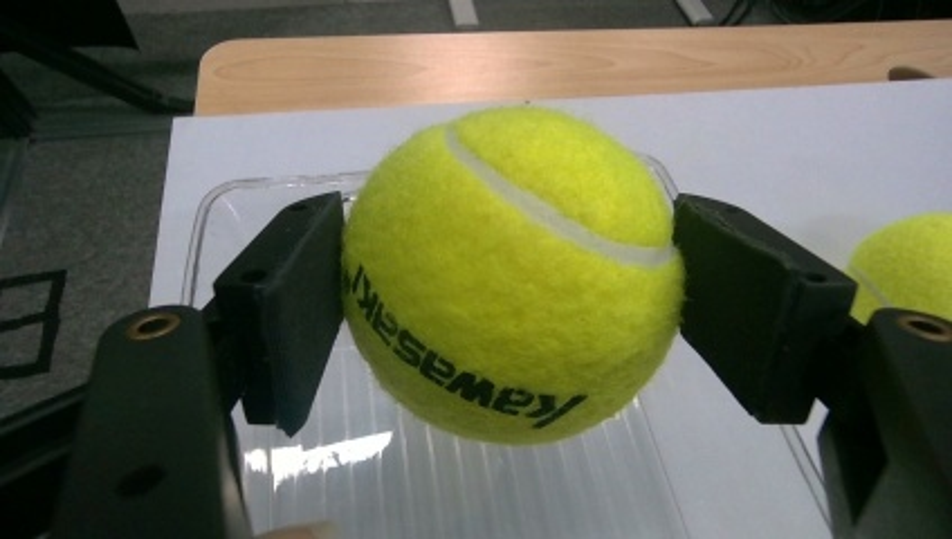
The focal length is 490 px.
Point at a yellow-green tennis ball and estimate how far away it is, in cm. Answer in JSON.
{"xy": [513, 272], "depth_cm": 8.1}
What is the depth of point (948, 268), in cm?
19.7
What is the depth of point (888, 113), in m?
0.34
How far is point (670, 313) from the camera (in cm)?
9.3
